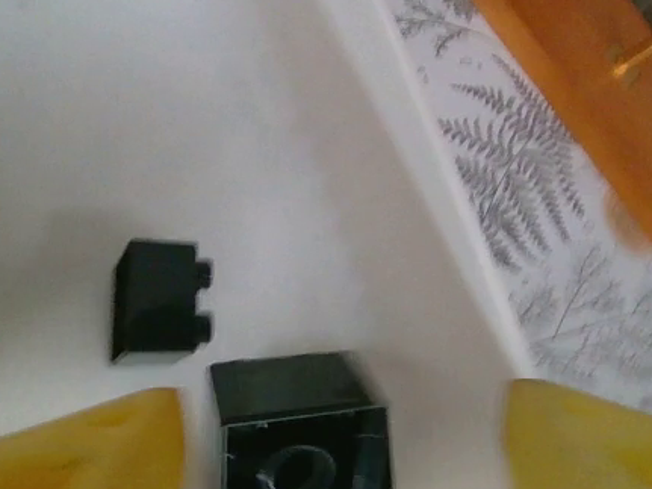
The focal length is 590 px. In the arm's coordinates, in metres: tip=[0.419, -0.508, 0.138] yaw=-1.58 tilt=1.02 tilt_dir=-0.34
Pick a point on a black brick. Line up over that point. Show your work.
Black brick: at (297, 447)
Spot straight below the gripper: (203, 451)
Error right in the picture ≈ 0.027 m
Error up in the picture ≈ 0.001 m
Picture right, in the arm's axes = (cos(yaw), sin(yaw)) = (cos(-1.58), sin(-1.58)) = (-0.009, -1.000)
Picture up, in the arm's axes = (-sin(yaw), cos(yaw)) = (1.000, -0.009)
Move = error right × picture right + error up × picture up = 0.027 × (-0.009, -1.000) + 0.001 × (1.000, -0.009) = (0.001, -0.027) m
New position = tip + move = (0.419, -0.508) + (0.001, -0.027) = (0.420, -0.535) m
Distance to move = √(0.001² + (-0.027)²) = 0.027 m
Lined up to begin with (within 0.02 m)? 0.027 ≥ 0.02, so no
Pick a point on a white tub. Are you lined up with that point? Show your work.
White tub: at (345, 61)
Spot straight below the gripper: (203, 451)
Error right in the picture ≈ 0.035 m
Error up in the picture ≈ 0.131 m
Picture right, in the arm's axes = (cos(yaw), sin(yaw)) = (cos(-1.58), sin(-1.58)) = (-0.009, -1.000)
Picture up, in the arm's axes = (-sin(yaw), cos(yaw)) = (1.000, -0.009)
Move = error right × picture right + error up × picture up = 0.035 × (-0.009, -1.000) + 0.131 × (1.000, -0.009) = (0.131, -0.036) m
New position = tip + move = (0.419, -0.508) + (0.131, -0.036) = (0.550, -0.544) m
Distance to move = √(0.131² + (-0.036)²) = 0.136 m
Lined up (within 0.02 m)? 0.136 ≥ 0.02, so no
